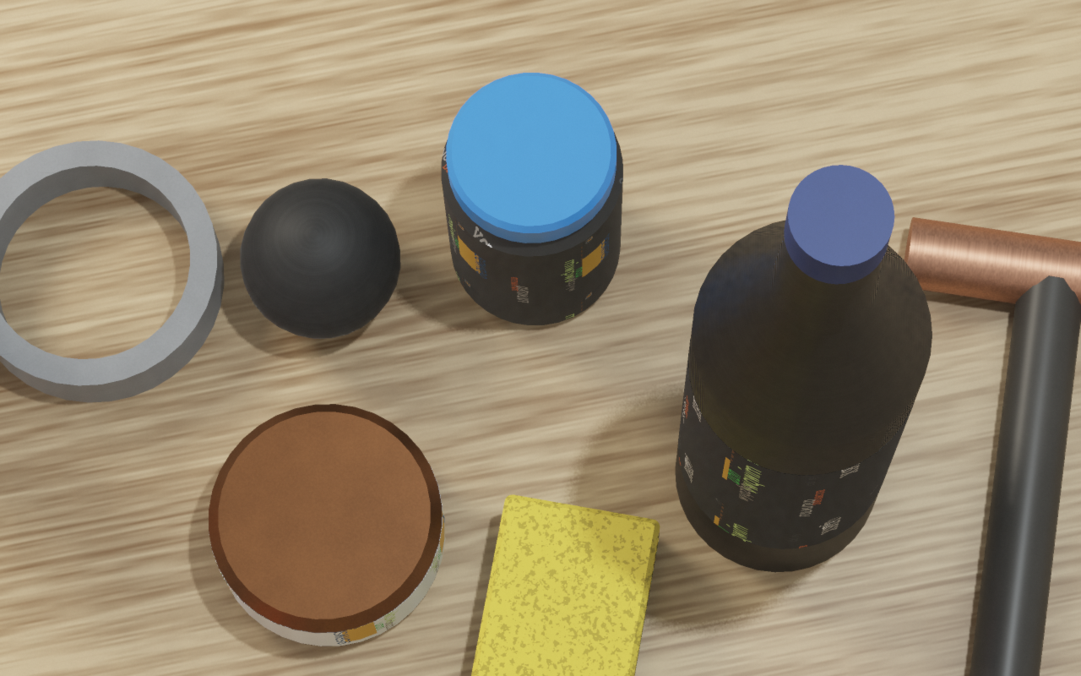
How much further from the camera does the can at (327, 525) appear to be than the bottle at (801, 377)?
My estimate is 6.9 inches.
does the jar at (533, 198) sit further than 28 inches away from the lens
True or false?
true
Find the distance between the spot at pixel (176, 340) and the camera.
The camera is 45.5 inches from the spot at pixel (176, 340).
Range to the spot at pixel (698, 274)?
Roughly 46.7 inches.
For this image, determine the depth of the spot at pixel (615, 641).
It's 44.0 inches away.
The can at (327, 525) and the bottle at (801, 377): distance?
About 9.5 inches apart.
